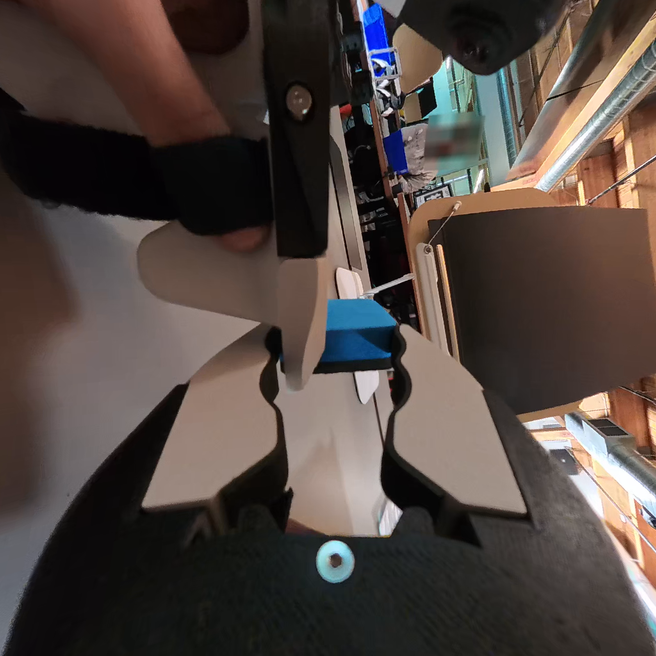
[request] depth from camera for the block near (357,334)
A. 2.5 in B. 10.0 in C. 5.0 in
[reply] C
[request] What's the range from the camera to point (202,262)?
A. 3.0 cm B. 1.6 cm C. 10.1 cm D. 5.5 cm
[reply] C
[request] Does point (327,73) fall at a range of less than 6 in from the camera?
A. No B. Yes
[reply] B
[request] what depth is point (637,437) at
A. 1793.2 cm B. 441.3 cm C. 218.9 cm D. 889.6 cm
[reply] B
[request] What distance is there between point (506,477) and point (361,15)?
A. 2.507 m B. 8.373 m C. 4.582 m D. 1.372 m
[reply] A
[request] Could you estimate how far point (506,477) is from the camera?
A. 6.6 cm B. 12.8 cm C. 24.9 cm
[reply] A
